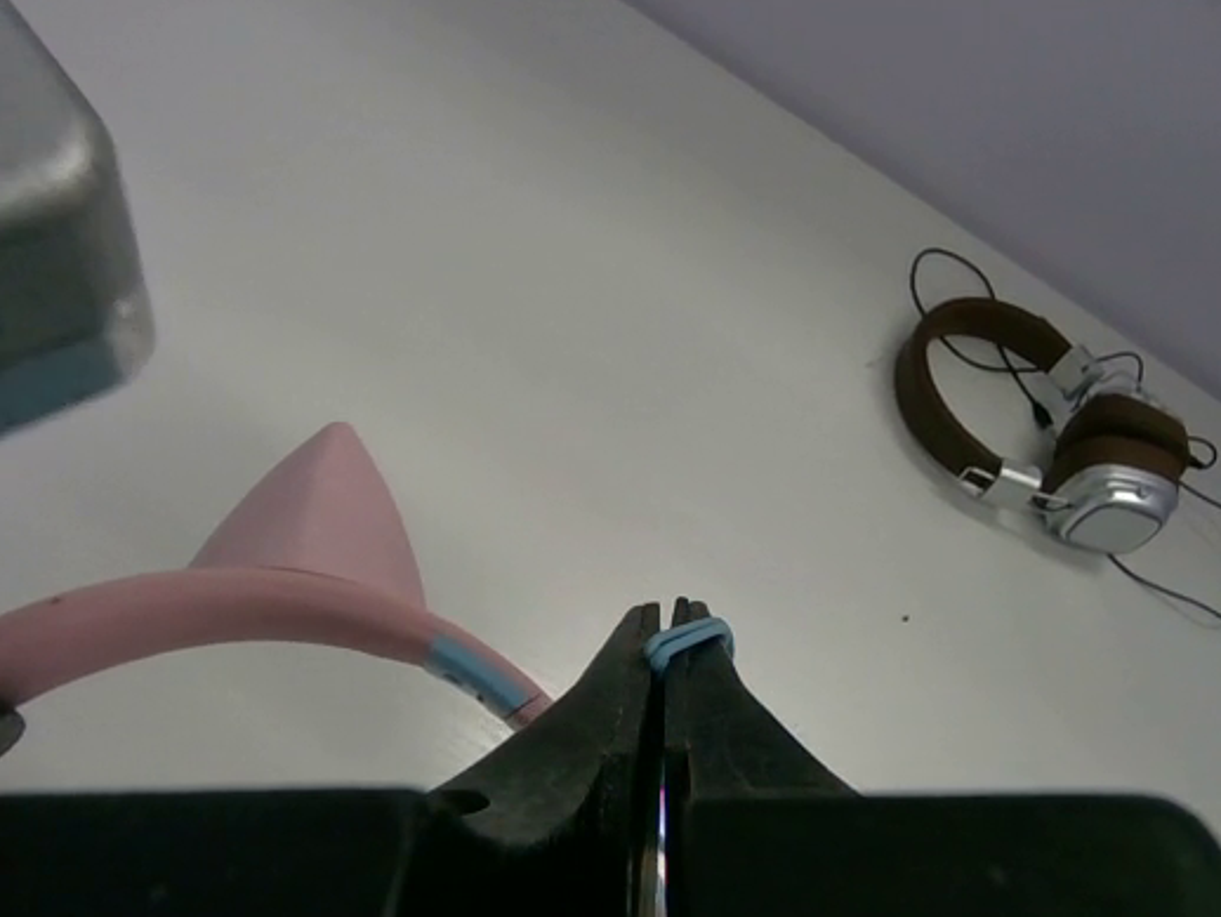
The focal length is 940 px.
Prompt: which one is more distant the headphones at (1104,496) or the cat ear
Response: Comparing how far the headphones at (1104,496) and the cat ear are from the camera, the farther is the headphones.

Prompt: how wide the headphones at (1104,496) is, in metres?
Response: The headphones at (1104,496) has a width of 0.186 metres.

